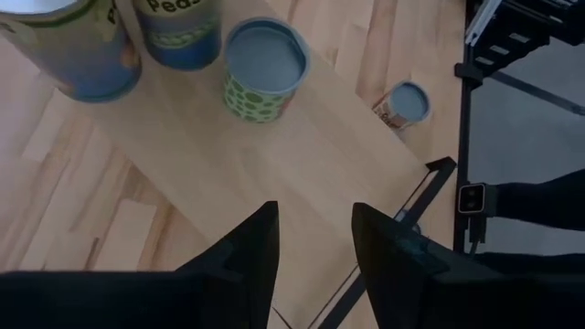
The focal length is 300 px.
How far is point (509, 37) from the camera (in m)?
0.65
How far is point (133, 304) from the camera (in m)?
0.04
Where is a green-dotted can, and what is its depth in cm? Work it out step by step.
Location: (267, 50)
Edges: (265, 122), (269, 19)
Size in pixels = √((269 - 265)² + (122 - 19)²) = 103 px
Real size ≈ 8.1 cm
Depth = focal length · real size / size in pixels = 300 · 8.1 / 103 = 23.6 cm
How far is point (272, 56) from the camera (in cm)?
22.4
